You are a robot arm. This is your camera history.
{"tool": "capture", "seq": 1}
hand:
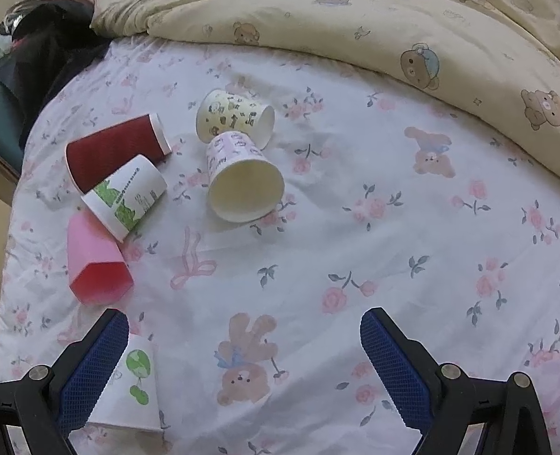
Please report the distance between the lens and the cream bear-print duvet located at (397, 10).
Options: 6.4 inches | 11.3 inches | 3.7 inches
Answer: 11.3 inches
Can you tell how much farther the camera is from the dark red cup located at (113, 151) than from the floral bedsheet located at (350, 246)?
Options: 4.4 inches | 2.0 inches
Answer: 2.0 inches
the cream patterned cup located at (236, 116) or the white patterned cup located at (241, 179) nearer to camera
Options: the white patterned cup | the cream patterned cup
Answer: the white patterned cup
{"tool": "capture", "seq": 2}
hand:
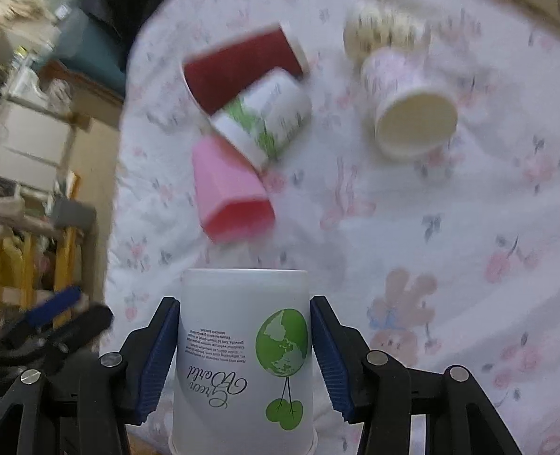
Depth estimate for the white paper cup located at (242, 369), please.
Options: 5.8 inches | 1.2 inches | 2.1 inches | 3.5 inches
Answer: 3.5 inches
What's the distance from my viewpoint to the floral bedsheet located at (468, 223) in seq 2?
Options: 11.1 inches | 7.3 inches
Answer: 7.3 inches
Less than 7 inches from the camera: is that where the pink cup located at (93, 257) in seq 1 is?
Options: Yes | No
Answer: No
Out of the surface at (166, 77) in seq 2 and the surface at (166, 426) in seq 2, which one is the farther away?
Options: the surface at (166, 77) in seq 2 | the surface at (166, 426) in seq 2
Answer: the surface at (166, 77) in seq 2
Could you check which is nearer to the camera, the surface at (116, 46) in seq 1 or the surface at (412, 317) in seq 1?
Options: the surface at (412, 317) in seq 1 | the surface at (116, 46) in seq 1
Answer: the surface at (412, 317) in seq 1
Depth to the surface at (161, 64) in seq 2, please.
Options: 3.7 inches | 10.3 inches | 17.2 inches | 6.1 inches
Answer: 17.2 inches
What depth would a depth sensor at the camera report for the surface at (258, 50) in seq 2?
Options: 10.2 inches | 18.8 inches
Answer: 10.2 inches
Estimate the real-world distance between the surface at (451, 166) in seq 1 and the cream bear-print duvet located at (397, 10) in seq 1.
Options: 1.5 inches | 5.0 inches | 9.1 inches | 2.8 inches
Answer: 9.1 inches
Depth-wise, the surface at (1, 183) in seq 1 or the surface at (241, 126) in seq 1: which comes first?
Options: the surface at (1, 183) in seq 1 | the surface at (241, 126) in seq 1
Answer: the surface at (241, 126) in seq 1
